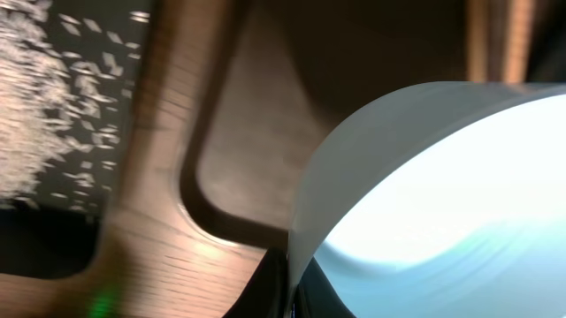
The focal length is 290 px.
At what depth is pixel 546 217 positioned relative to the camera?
0.388 feet

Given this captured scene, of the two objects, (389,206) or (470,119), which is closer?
(470,119)

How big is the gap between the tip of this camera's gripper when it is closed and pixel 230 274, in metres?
0.154

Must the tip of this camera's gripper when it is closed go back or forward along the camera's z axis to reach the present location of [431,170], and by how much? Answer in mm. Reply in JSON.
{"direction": "forward", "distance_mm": 27}

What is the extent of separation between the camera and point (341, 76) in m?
0.185

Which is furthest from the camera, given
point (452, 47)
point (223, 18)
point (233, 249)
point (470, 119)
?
point (233, 249)

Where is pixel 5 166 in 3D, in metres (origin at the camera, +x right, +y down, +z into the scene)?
(-0.168, 0.004, 0.171)

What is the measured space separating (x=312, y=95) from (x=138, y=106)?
108mm

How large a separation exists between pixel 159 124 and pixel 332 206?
14.3cm

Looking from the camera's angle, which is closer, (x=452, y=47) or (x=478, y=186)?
(x=478, y=186)

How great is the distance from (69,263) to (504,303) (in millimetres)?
237

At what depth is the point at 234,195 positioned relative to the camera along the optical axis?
0.205 meters

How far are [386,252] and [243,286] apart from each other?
0.144m

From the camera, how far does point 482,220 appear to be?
0.132 meters

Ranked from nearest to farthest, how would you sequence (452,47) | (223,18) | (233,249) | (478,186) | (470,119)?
(470,119) < (478,186) < (223,18) < (452,47) < (233,249)

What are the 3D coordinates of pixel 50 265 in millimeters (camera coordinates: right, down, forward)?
(-142, 64, 172)

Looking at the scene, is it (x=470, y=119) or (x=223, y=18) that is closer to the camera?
(x=470, y=119)

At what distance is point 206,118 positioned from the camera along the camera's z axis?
18.2 cm

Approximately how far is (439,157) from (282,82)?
10.2 cm

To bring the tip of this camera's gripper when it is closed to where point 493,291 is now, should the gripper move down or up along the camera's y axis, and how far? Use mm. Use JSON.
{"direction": "down", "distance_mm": 26}

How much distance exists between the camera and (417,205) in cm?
13.1

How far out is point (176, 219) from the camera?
206 mm

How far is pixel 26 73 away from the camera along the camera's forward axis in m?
0.156

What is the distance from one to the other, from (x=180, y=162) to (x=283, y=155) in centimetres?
6.9

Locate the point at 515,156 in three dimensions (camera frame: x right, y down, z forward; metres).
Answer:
(0.092, -0.001, 0.114)

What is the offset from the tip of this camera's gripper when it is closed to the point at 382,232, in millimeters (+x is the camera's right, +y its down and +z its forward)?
(46, 1, 38)

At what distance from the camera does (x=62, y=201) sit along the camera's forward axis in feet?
0.607
